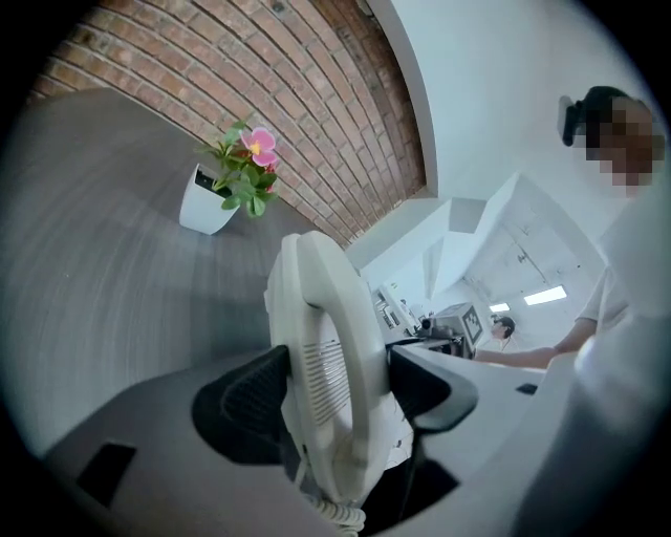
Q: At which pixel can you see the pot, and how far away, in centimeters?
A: x=209, y=194, 14 cm
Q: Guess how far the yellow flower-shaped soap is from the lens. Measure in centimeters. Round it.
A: I'd need a view that shows the yellow flower-shaped soap, and this one doesn't.
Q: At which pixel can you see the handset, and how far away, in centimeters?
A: x=366, y=357, 9 cm
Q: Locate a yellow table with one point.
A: I can't see the yellow table here.
